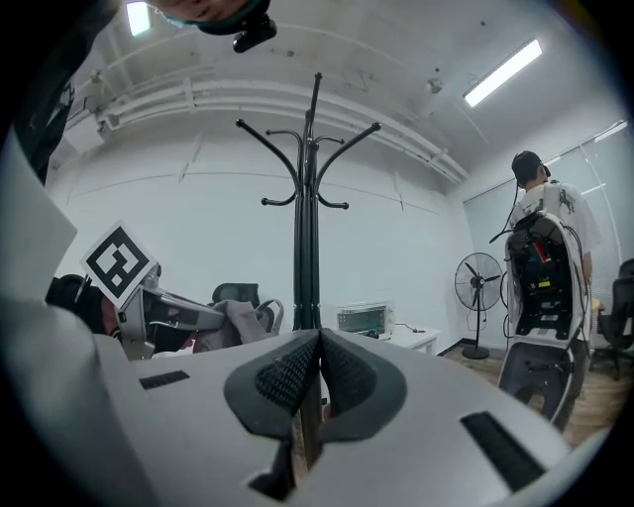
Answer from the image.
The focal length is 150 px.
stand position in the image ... [307, 248]
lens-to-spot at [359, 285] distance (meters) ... 1.5
